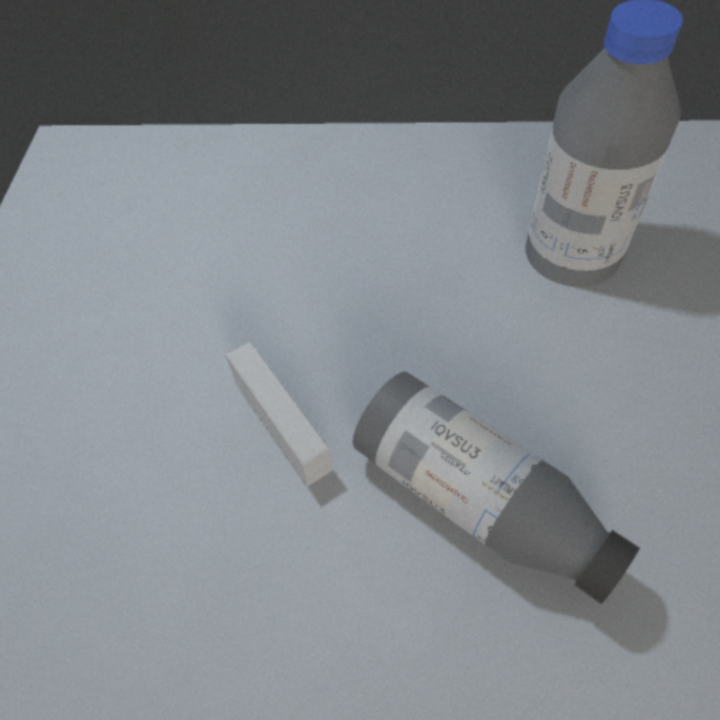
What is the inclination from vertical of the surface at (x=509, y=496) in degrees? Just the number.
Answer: 69
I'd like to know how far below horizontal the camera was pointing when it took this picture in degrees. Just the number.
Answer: 56
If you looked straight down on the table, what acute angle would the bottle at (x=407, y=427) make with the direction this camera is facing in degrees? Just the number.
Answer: 47
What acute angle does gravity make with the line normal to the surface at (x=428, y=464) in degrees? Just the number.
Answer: 43
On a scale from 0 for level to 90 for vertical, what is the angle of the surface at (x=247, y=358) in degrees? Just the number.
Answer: 0
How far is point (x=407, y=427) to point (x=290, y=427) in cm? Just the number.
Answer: 6.2
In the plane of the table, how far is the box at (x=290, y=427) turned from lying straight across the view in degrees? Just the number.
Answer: 56
